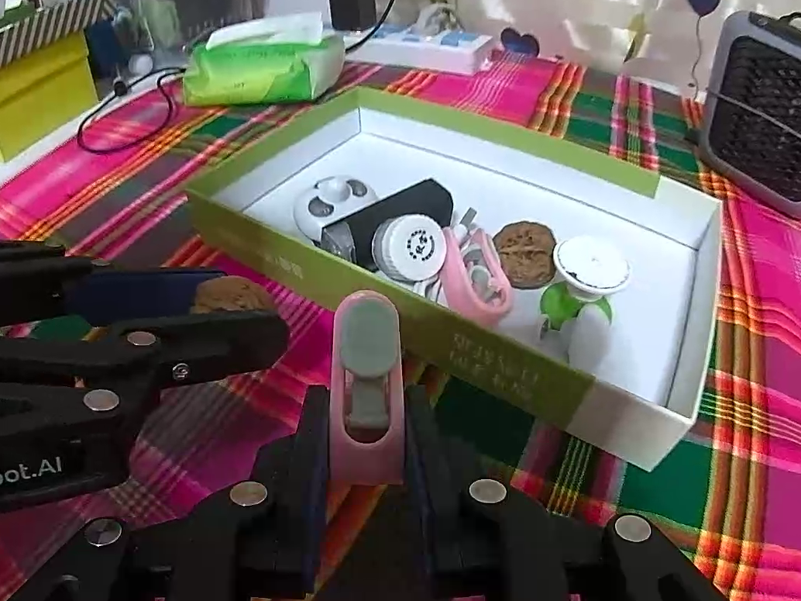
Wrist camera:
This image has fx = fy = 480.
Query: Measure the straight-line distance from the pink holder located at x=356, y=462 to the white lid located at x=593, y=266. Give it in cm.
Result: About 12.2 cm
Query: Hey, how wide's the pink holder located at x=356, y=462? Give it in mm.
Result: About 17 mm
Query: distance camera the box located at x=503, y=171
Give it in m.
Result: About 0.273 m
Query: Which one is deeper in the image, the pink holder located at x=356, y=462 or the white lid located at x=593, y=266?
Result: The white lid
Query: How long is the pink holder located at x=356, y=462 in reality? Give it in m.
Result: About 0.049 m
